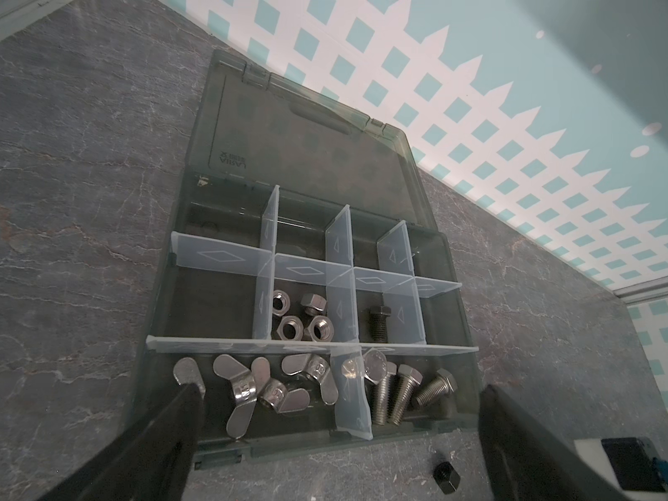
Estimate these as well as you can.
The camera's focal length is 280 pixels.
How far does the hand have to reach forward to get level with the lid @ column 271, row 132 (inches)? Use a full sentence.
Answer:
In the gripper's forward direction, the gap from the tips to the lid @ column 271, row 132 measures 12.0 inches.
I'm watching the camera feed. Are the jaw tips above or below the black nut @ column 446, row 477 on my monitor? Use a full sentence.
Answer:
In the image, the jaw tips are above the black nut @ column 446, row 477.
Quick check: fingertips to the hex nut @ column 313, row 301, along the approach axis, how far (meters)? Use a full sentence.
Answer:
The hex nut @ column 313, row 301 lies ahead of the gripper tips, along the gripper axis, by 0.146 meters.
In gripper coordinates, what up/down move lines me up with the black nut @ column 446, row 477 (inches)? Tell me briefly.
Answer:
It's 8.3 inches down in the gripper's frame.
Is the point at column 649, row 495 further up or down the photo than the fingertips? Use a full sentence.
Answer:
In the photo, the point at column 649, row 495 appears further down.
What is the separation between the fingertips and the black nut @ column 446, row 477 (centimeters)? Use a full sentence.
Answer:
The separation between the fingertips and the black nut @ column 446, row 477 measures 24.8 centimeters.
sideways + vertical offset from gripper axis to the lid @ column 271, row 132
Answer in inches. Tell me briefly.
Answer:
It's 3.0 inches left and 1.8 inches up.
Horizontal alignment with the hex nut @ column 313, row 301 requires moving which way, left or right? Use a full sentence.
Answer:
With respect to the fingers, the hex nut @ column 313, row 301 is located on the left.
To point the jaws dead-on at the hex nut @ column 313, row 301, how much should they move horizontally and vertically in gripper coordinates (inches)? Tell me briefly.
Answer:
Go 0.7 inches left and 2.9 inches down.
